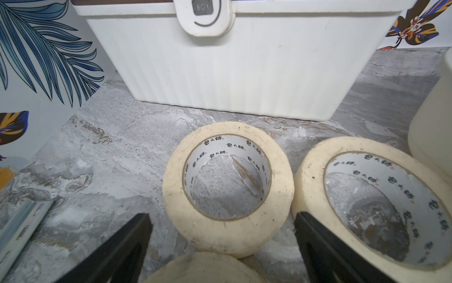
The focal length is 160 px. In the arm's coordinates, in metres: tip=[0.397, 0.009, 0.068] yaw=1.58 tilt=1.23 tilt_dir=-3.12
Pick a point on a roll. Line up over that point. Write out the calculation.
Roll: at (236, 237)
Where the gripper would land: (224, 233)
Gap right in the image ≈ 0.008 m
Gap up in the image ≈ -0.003 m
Image right, in the arm's axes = (cos(yaw), sin(yaw)) = (cos(1.58), sin(1.58)) = (-0.009, 1.000)
Image up, in the arm's axes = (-sin(yaw), cos(yaw)) = (-1.000, -0.009)
Move = gap right * image right + gap up * image up = 0.008 * (-0.009, 1.000) + (-0.003) * (-1.000, -0.009) = (0.003, 0.008) m
New position = tip + move = (0.397, 0.009) + (0.003, 0.008) = (0.400, 0.017) m
Length of the move = sqrt(0.003^2 + 0.008^2) = 0.009 m
Lined up before moving (within 0.02 m)? 0.009 < 0.02, so yes
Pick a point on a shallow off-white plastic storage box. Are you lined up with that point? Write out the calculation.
Shallow off-white plastic storage box: at (261, 57)
Where the gripper would land: (224, 233)
Gap right in the image ≈ 0.042 m
Gap up in the image ≈ 0.136 m
Image right, in the arm's axes = (cos(yaw), sin(yaw)) = (cos(1.58), sin(1.58)) = (-0.009, 1.000)
Image up, in the arm's axes = (-sin(yaw), cos(yaw)) = (-1.000, -0.009)
Move = gap right * image right + gap up * image up = 0.042 * (-0.009, 1.000) + 0.136 * (-1.000, -0.009) = (-0.136, 0.041) m
New position = tip + move = (0.397, 0.009) + (-0.136, 0.041) = (0.261, 0.050) m
Length of the move = sqrt((-0.136)^2 + 0.041^2) = 0.142 m
Lined up (within 0.02 m)? 0.142 >= 0.02, so no
